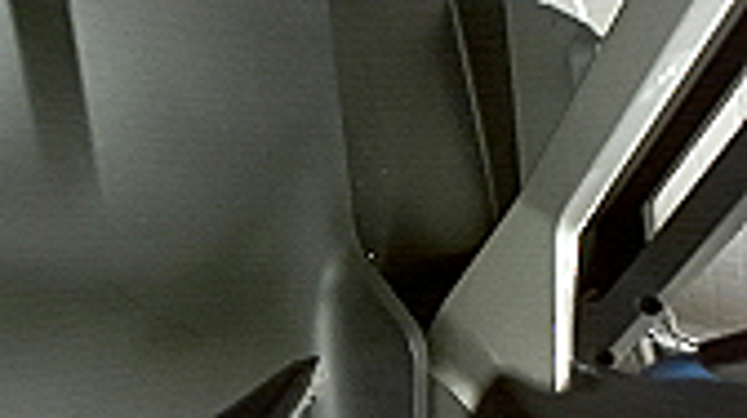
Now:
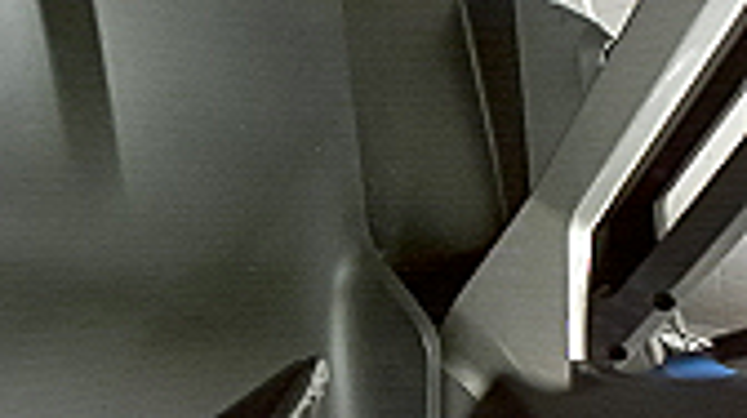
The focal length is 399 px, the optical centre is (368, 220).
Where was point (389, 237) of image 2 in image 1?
[375, 238]
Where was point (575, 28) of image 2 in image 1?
[566, 29]
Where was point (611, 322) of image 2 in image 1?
[598, 326]
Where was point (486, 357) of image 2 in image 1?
[473, 362]
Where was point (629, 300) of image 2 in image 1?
[615, 304]
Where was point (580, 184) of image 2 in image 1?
[567, 185]
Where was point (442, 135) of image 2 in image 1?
[432, 135]
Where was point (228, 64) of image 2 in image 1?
[210, 63]
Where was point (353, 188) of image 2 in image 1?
[340, 189]
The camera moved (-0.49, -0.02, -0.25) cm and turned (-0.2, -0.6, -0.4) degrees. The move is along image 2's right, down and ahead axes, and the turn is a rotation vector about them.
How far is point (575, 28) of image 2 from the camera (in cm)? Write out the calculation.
In image 1: (566, 29)
Lens distortion: small
Without the rotation = (566, 29) rotated by (0.2, 0.6, 0.4) degrees = (573, 28)
Parallax in x = 573 − 575 = -2 px, too small to triangulate
Depth ≈ 41.0 cm
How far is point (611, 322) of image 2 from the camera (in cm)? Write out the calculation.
In image 1: (598, 326)
Lens distortion: small
Without the rotation = (598, 326) rotated by (0.2, 0.6, 0.4) degrees = (603, 327)
Parallax in x = 603 − 611 = -8 px, too small to triangulate
Depth ≈ 22.2 cm
